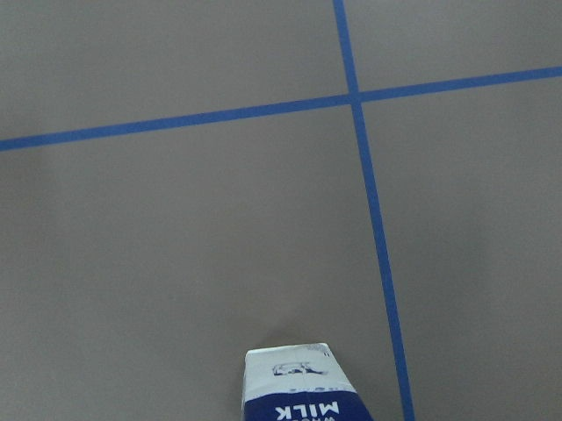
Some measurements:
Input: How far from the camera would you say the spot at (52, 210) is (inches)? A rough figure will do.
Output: 14 in.
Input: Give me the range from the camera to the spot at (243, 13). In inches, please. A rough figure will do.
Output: 15 in.
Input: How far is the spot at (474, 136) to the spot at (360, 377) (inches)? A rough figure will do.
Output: 10 in.
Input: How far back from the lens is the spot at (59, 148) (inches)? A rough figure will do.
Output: 14 in.
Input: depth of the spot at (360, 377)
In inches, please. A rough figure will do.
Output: 15 in.
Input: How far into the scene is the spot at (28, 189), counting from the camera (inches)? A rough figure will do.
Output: 14 in.
